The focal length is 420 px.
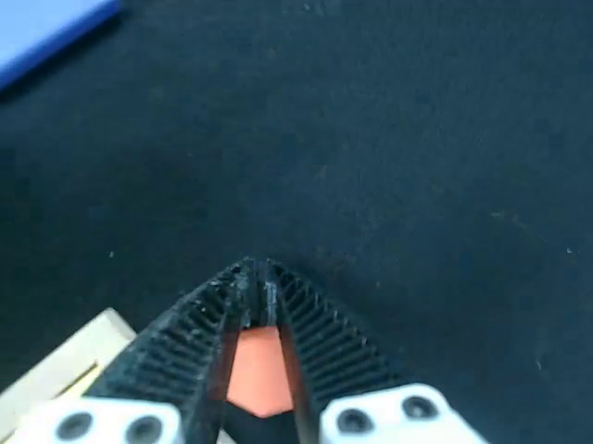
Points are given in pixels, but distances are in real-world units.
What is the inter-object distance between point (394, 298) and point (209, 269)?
0.217 feet

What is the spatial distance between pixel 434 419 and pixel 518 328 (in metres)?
0.11

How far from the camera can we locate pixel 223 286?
0.12m

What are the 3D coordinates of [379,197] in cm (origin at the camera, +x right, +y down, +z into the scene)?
(3.1, -0.7, 15.0)

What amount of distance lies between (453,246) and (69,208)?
0.13 meters

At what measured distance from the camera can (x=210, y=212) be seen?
5.47 inches

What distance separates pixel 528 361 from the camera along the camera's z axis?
162 mm

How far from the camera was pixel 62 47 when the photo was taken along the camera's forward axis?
130 mm

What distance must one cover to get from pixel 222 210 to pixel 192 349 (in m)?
0.06

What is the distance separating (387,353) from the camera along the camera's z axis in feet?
0.30

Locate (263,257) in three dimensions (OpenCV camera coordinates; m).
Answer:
(-0.009, 0.014, 0.142)

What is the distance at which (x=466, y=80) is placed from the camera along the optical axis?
155mm

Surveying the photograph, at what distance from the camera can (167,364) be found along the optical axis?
0.287ft

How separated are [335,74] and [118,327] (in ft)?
0.36

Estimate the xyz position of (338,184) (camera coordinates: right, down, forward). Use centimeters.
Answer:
(1.7, -1.1, 14.7)

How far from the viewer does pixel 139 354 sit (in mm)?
90

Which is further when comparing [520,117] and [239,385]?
[520,117]

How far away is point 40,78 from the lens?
0.424 ft

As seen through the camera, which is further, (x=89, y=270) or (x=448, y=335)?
(x=448, y=335)

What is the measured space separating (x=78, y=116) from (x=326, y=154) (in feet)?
0.26
